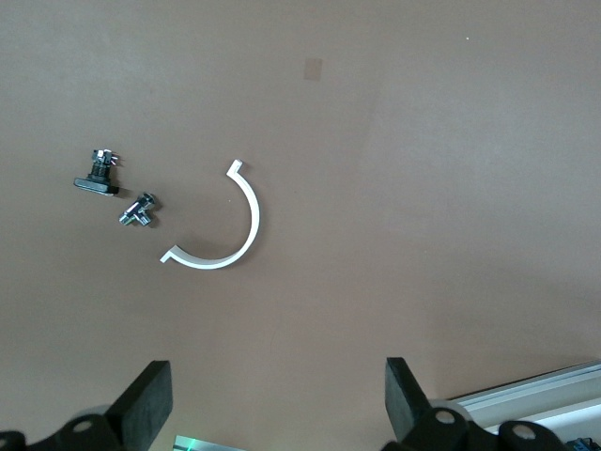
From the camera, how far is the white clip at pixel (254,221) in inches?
The camera is 21.3 inches from the white clip at pixel (254,221).

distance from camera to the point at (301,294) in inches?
The point at (301,294) sits about 22.7 inches away.

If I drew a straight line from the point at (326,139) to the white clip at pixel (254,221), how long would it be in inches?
Roughly 6.2 inches in a straight line.

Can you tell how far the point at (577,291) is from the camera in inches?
22.0 inches, roughly.

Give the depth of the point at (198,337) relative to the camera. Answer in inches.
About 23.5 inches.

